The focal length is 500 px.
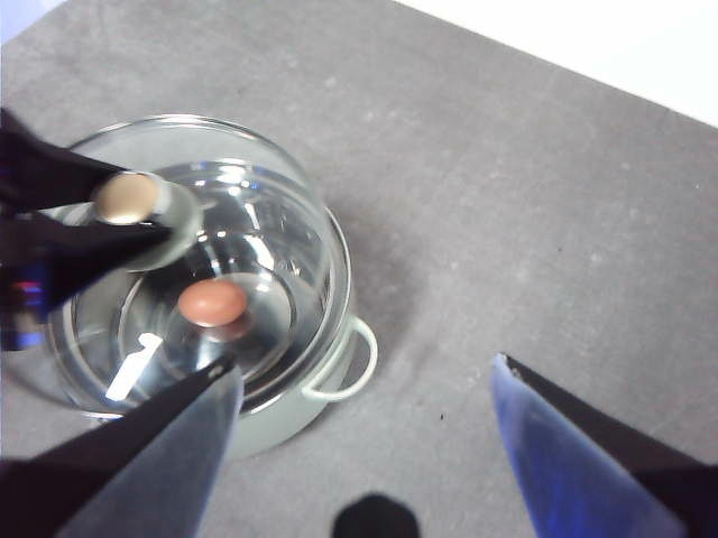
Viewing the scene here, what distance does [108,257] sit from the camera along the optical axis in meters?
0.312

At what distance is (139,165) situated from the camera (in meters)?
0.441

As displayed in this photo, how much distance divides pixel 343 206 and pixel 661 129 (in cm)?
42.6

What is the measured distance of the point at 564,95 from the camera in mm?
683

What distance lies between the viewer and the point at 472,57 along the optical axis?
716 millimetres

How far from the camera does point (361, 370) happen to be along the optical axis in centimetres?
50.3

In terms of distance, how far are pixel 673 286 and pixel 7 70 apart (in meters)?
0.886

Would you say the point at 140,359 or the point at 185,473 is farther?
the point at 140,359

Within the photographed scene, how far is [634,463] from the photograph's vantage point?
3.11 inches

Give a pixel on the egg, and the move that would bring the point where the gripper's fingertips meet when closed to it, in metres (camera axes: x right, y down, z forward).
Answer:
(214, 304), offset (-0.135, 0.007, 0.312)

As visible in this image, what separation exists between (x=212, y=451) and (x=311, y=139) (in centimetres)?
57.1

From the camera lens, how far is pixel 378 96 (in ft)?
2.225

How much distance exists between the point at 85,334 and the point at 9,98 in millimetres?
454

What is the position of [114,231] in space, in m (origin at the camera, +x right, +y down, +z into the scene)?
(-0.158, -0.023, 0.317)

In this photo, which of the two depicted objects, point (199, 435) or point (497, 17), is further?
point (497, 17)

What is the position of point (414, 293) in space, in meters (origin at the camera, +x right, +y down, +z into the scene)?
(0.050, 0.028, 0.545)

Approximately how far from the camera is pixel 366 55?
71.6cm

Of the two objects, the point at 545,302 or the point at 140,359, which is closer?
the point at 140,359
